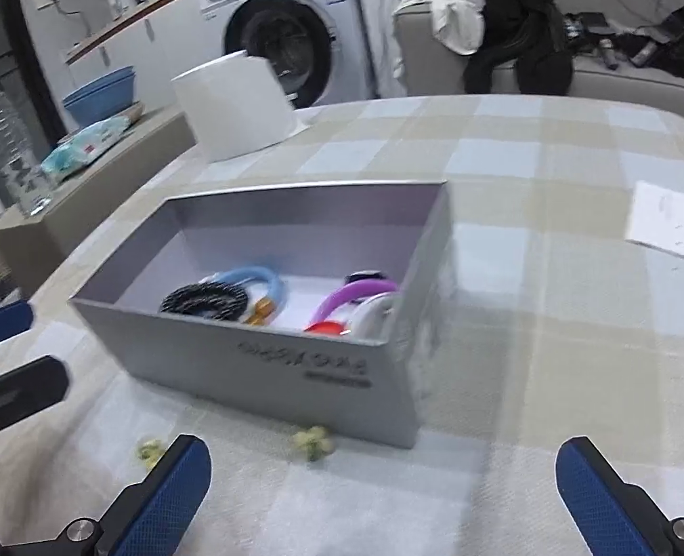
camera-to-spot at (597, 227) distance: 228 mm
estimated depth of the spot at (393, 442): 153 mm
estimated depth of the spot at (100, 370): 241 mm
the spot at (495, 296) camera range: 204 mm
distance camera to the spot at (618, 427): 132 mm
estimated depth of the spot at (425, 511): 131 mm
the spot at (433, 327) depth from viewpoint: 165 mm
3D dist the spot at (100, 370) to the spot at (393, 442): 203 mm
